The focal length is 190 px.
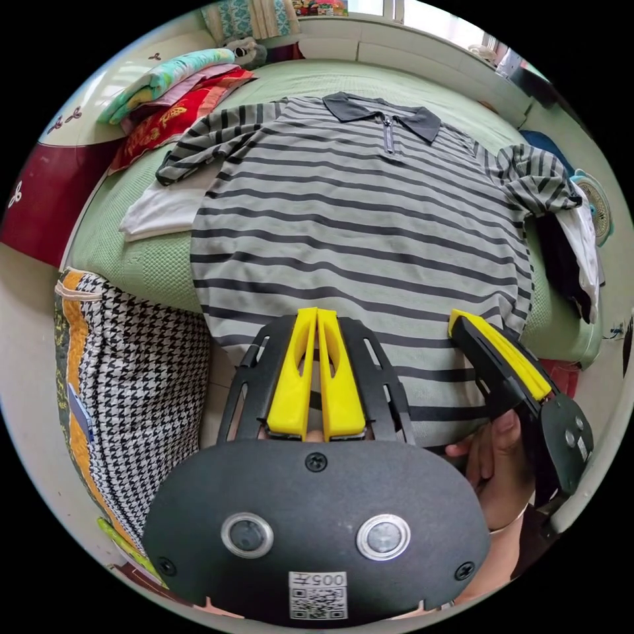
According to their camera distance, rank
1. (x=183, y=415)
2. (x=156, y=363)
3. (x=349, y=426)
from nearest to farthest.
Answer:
(x=349, y=426) → (x=156, y=363) → (x=183, y=415)

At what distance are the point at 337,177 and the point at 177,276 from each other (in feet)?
0.894

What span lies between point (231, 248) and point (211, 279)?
0.046 m

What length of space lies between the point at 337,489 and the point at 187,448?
0.772 m

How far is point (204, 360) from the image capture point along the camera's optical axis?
0.569m

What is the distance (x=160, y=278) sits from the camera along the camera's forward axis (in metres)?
0.228

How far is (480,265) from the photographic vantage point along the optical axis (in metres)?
0.194

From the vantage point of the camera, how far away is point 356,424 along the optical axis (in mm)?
63

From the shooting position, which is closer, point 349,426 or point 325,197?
point 349,426

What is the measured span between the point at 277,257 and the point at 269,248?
17 mm

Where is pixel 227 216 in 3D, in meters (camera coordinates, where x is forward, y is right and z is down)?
(0.209, -0.123, -0.142)

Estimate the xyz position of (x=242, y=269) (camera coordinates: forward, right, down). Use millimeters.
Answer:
(201, -89, -62)

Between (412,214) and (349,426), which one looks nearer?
(349,426)

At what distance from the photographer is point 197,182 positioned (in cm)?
21.6

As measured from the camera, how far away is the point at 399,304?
7.49 inches

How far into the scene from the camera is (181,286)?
0.233m

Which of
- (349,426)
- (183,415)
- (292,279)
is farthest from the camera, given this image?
(183,415)

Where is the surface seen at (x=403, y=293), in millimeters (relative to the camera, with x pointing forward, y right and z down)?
(196, 96, -33)

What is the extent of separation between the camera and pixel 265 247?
206 millimetres

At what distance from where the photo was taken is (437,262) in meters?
0.201

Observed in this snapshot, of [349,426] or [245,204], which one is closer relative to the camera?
[349,426]

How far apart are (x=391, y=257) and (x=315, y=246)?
91mm

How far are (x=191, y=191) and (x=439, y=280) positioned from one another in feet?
1.286
